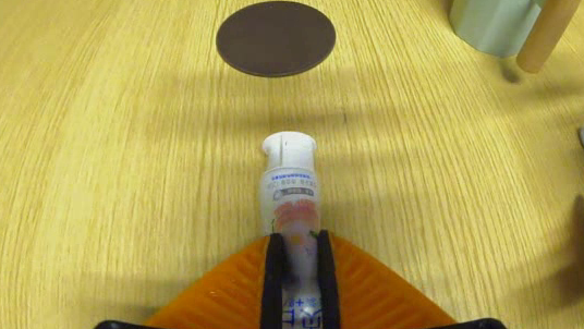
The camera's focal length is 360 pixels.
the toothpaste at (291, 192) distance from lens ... 17.0 cm
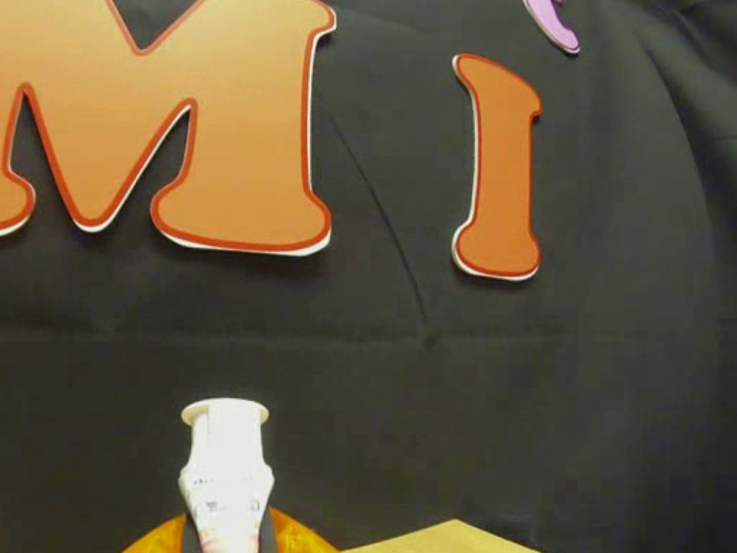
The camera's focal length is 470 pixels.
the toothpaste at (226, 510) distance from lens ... 11.2 cm
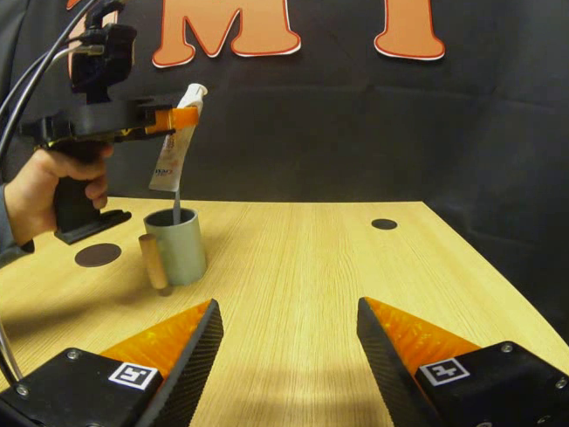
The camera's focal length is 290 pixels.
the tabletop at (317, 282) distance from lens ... 37.9 cm
